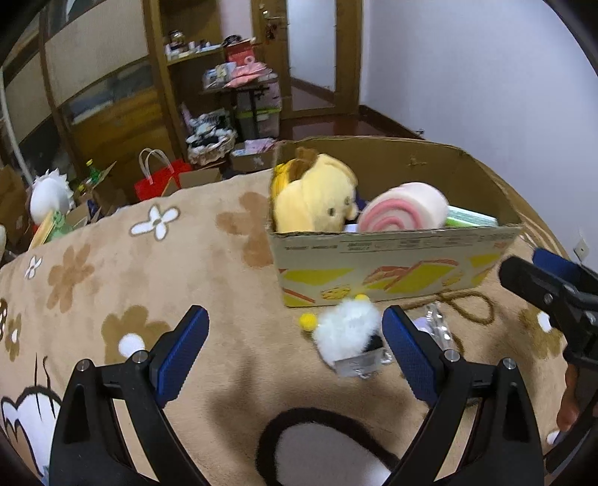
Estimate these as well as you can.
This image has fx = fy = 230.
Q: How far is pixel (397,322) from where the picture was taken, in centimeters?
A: 9.2 cm
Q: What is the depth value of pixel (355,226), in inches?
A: 8.6 in
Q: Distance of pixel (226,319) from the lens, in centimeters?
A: 22.2 cm
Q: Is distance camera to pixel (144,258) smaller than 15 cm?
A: No
